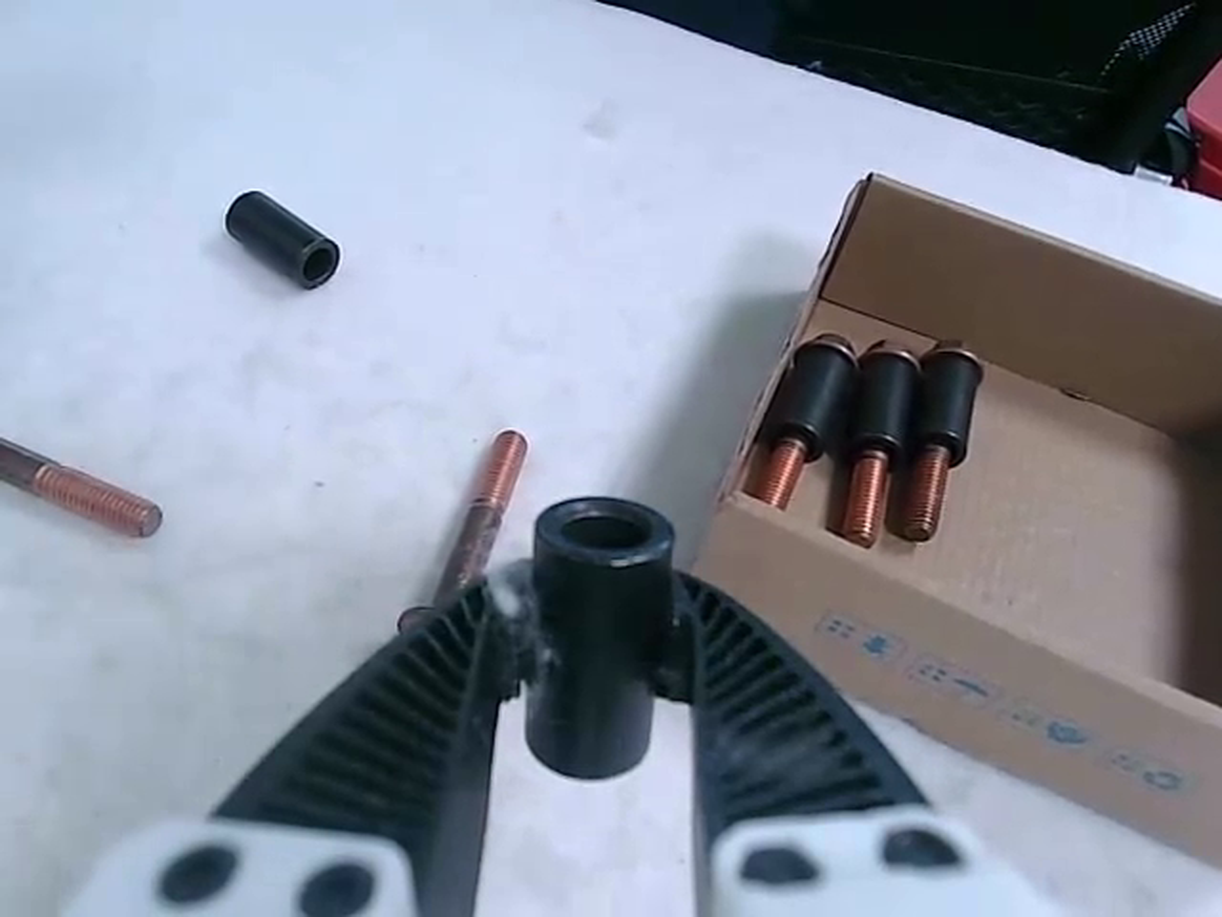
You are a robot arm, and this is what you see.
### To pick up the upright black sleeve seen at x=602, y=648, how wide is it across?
1.9 centimetres

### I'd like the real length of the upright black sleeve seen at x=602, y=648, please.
4.2 centimetres

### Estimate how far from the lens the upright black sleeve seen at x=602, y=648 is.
12.0 centimetres

